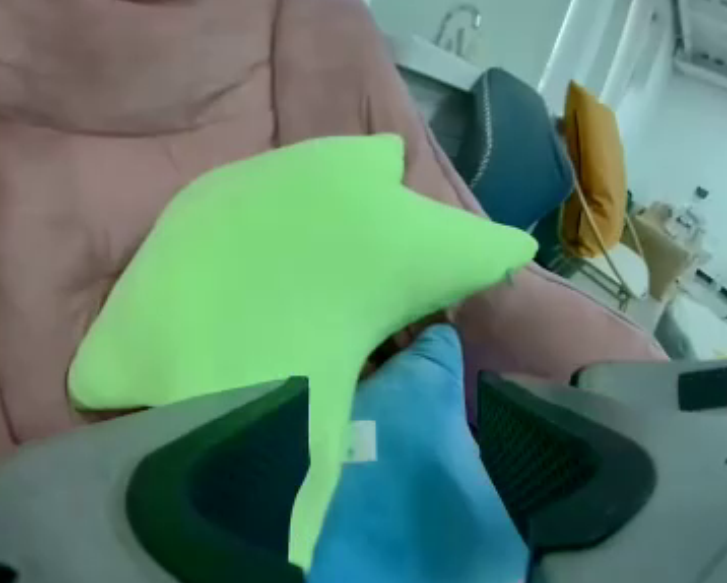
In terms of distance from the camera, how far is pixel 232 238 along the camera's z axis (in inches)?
6.81

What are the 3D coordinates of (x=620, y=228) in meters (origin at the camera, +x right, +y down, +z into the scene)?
(0.822, -0.169, 0.787)

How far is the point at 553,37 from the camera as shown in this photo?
3.988 feet

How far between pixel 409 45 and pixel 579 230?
2.236 feet

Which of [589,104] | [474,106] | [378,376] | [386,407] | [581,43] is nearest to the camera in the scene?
[386,407]

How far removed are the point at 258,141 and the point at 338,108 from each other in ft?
0.353

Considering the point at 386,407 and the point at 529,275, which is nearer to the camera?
the point at 386,407

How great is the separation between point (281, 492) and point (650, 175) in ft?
16.620

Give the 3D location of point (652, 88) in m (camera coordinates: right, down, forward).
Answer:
(3.283, -2.132, 2.114)

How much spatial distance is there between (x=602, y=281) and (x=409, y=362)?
2.603 ft

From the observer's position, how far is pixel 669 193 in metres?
2.867

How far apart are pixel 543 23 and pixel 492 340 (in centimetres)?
188.1

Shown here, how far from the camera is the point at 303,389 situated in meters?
0.094

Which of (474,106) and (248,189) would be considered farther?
(474,106)

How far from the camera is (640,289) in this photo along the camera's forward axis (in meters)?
0.736

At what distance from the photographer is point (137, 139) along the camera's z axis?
257mm

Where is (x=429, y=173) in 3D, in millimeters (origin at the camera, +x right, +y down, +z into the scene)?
(77, -136, 334)

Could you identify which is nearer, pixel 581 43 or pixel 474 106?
pixel 474 106

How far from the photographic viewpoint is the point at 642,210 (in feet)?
6.510

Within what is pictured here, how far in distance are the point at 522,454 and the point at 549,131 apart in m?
0.772

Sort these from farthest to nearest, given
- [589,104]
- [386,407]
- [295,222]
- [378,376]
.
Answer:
[589,104], [378,376], [386,407], [295,222]

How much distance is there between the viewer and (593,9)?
3.539 ft

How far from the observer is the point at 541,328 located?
0.881ft
